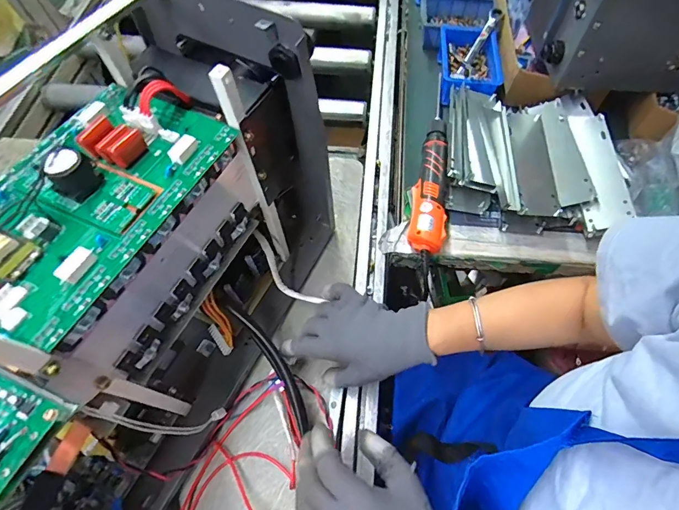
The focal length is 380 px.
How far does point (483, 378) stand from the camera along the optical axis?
0.522 metres

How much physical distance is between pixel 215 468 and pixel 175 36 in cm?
45.3

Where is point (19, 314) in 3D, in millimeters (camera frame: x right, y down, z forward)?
(-195, 36, 262)

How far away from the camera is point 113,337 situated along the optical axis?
47.6 cm

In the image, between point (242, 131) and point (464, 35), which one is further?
point (464, 35)

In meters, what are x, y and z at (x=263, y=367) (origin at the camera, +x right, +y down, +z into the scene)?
(-0.089, 0.136, 0.482)

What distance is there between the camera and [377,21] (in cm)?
84.6

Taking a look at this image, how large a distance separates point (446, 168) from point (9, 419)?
501mm

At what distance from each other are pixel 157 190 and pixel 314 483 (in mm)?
264

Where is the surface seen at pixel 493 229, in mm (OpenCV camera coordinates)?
(223, -37, 531)

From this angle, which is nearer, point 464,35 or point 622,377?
point 622,377

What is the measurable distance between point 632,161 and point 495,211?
26.1 cm

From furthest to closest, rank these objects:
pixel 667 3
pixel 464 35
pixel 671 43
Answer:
pixel 464 35, pixel 671 43, pixel 667 3

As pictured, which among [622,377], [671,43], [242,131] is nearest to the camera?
[622,377]

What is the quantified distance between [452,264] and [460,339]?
179 millimetres

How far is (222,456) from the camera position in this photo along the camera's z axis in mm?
450

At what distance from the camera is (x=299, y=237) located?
0.567m

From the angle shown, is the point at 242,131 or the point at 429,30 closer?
the point at 242,131

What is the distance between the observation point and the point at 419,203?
1.707ft

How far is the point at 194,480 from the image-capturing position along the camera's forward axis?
0.443 m

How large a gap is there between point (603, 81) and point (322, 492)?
67.2 cm

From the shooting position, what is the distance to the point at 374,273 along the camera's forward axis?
54.9 cm

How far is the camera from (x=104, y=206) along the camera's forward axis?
29.6cm
